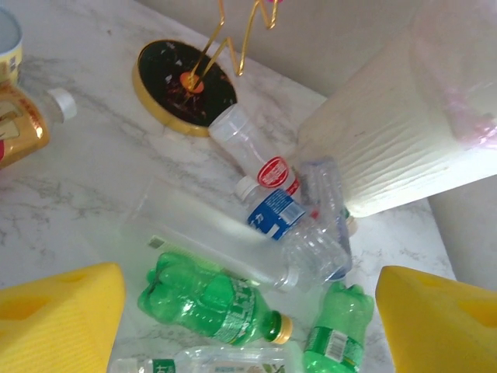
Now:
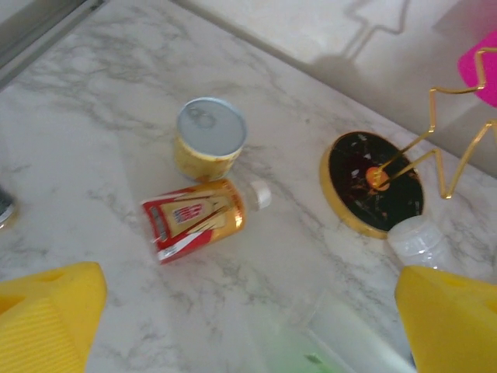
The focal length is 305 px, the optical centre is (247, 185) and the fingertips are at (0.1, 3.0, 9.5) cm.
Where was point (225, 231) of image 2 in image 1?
[23, 144]
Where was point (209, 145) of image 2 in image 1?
out of view
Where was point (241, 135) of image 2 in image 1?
[15, 34]
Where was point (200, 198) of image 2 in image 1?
out of view
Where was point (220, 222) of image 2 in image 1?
[12, 131]
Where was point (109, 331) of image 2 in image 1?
out of view
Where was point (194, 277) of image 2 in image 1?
[1, 206]
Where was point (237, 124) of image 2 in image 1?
[7, 21]
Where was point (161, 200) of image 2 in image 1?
out of view
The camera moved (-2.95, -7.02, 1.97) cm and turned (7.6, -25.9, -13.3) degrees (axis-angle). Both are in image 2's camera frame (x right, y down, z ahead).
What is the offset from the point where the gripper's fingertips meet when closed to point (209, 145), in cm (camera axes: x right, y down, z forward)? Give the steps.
Same point in image 1: out of view, so can't triangulate
Depth ≈ 30.7 cm
Right of the camera = (x − centre x) × depth ÷ focal length = (209 − 247) × 30.7 ÷ 305 = -3.8 cm
Down from the camera = (y − centre y) × depth ÷ focal length = (145 − 185) × 30.7 ÷ 305 = -4.0 cm
Offset = (right, down, depth) − fingertips = (-3.8, -4.0, 30.7) − (0.1, 3.0, 9.5) = (-3.9, -7.0, 21.2) cm
Is that point where the fingertips would close? no
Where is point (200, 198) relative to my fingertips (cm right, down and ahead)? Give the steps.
Same point in image 1: out of view, so can't triangulate
Depth ≈ 28.3 cm
Right of the camera = (x − centre x) × depth ÷ focal length = (200 − 247) × 28.3 ÷ 305 = -4.4 cm
Down from the camera = (y − centre y) × depth ÷ focal length = (198 − 185) × 28.3 ÷ 305 = 1.2 cm
Offset = (right, down, depth) − fingertips = (-4.4, 1.2, 28.3) − (0.1, 3.0, 9.5) = (-4.5, -1.8, 18.8) cm
Is that point where the fingertips would close? no
